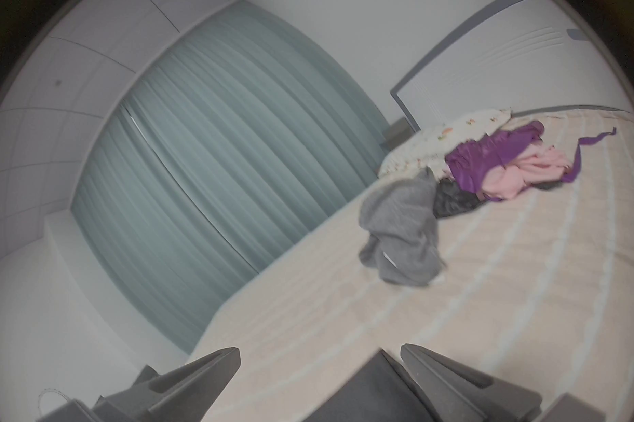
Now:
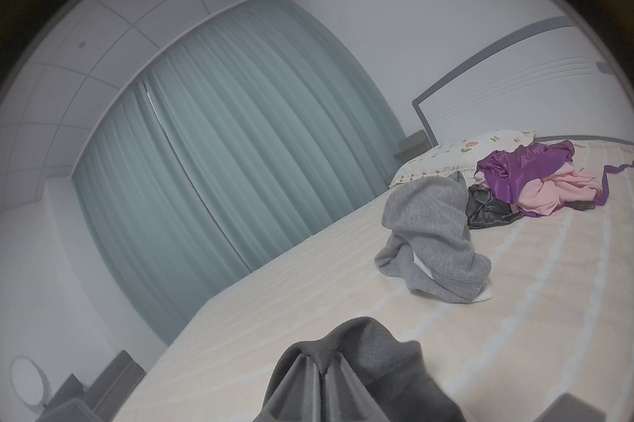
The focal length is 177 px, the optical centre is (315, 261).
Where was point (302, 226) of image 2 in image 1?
[300, 224]
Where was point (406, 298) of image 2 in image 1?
[380, 285]
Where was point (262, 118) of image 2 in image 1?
[248, 127]
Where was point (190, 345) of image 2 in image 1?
[211, 348]
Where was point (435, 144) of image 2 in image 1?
[418, 129]
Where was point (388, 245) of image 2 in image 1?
[367, 242]
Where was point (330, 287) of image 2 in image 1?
[324, 282]
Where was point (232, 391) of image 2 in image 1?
[254, 375]
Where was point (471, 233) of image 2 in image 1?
[439, 223]
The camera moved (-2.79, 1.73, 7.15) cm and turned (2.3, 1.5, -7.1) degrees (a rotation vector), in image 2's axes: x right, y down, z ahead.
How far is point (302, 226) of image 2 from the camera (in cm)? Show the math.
In image 1: (300, 224)
Lens distortion: small
Without the rotation = (300, 224) rotated by (-2.3, -1.5, 7.1) degrees = (300, 229)
Disparity in y = 229 - 226 = 3 px, too small to triangulate
Depth by eye ≈ 137.3 cm
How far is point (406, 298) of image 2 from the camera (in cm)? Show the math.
In image 1: (380, 285)
Lens distortion: too large to triangulate
Depth by eye ≈ 23.0 cm
